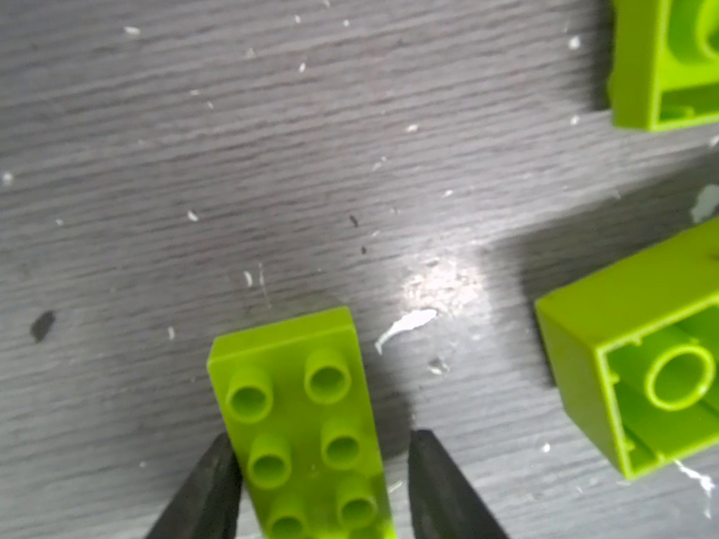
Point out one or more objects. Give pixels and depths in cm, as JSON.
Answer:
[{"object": "grey table", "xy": [50, 143], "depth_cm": 6.8}, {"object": "lime green brick", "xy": [295, 414], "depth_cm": 8.4}]

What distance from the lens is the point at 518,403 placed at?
10.8cm

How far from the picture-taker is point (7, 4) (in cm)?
5.9

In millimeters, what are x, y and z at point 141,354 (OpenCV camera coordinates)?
(-50, 18, 85)

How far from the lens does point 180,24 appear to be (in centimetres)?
6.5

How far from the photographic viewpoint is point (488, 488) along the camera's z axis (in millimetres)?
116

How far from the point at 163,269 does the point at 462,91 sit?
0.071m

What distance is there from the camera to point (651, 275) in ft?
0.280

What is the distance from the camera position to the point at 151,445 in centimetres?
9.4

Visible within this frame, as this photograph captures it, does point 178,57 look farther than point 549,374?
No

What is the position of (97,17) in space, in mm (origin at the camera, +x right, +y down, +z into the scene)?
(-47, -43, 62)

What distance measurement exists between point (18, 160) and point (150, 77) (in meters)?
0.030

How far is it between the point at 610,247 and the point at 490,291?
2.9 centimetres

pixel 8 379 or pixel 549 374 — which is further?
pixel 549 374

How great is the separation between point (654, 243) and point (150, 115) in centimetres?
11.5

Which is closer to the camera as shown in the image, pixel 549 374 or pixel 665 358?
pixel 665 358

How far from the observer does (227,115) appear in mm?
72

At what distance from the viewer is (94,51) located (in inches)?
2.51
